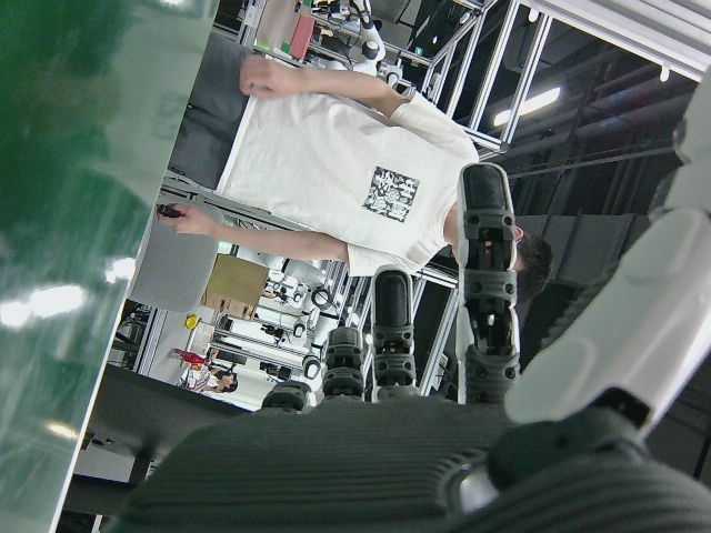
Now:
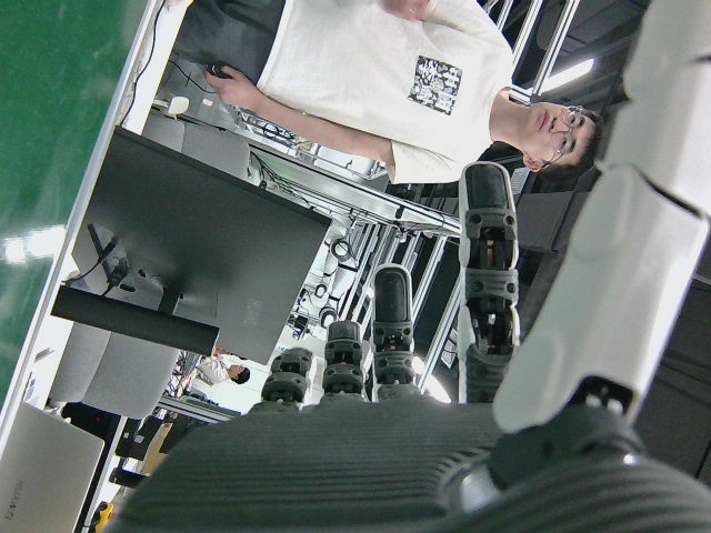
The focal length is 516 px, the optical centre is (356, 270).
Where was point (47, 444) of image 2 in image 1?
out of view
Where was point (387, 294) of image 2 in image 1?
moved
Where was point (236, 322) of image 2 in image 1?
hidden
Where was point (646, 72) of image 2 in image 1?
moved
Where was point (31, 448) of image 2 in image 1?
out of view
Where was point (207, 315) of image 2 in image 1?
hidden
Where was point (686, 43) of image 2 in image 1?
out of view
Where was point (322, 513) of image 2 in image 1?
on the gripper
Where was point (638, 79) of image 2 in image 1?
moved
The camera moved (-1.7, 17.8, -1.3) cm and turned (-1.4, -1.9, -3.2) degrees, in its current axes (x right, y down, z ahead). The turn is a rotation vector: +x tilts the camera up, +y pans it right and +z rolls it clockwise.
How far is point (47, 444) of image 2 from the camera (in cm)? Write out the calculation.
Match in image 1: out of view, so can't triangulate
Estimated depth ≈ 78.3 cm
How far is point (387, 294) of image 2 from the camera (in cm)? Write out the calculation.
Match in image 1: it moved, so can't triangulate
Estimated depth ≈ 22.9 cm
